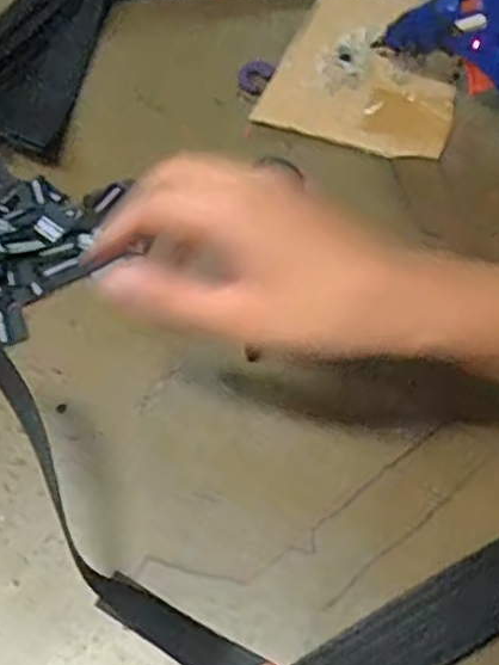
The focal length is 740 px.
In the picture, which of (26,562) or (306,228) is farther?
(26,562)

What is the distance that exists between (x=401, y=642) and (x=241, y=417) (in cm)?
12.6

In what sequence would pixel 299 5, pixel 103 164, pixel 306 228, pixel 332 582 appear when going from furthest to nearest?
pixel 299 5 > pixel 103 164 > pixel 332 582 > pixel 306 228

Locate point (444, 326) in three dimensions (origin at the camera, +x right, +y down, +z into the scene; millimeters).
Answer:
(75, -2, 282)

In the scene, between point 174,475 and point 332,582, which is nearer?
point 332,582

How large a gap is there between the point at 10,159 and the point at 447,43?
292mm

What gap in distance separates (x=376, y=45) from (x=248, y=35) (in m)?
0.094

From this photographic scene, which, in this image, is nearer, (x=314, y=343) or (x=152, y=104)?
(x=314, y=343)

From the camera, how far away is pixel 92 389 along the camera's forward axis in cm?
39.0

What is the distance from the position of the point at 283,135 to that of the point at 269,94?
0.111ft

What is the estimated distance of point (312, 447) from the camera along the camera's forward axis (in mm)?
362

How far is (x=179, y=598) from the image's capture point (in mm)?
328

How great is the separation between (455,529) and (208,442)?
0.124 m

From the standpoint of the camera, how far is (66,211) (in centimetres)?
44.8

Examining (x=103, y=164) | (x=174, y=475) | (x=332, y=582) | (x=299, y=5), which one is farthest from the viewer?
(x=299, y=5)

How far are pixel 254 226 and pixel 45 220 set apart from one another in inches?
8.34

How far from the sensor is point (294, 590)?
32.6 centimetres

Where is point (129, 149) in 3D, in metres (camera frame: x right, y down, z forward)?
(-0.079, -0.121, 0.487)

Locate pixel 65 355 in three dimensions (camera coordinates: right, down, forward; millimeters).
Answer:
(-99, 12, 402)

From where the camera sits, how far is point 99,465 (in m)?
0.367

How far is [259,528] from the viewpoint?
34.4 centimetres

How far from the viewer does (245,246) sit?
0.280 metres

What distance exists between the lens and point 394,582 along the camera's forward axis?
0.326 m
